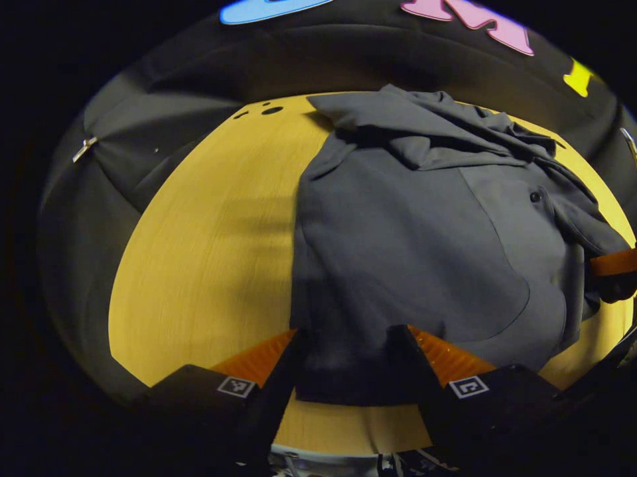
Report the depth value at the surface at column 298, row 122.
Maybe 0.341 meters.

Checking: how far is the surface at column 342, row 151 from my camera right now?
Approximately 0.260 meters.

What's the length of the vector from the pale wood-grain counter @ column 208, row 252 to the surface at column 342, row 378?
Just about 0.186 meters.

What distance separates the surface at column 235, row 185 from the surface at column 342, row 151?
About 0.149 meters.

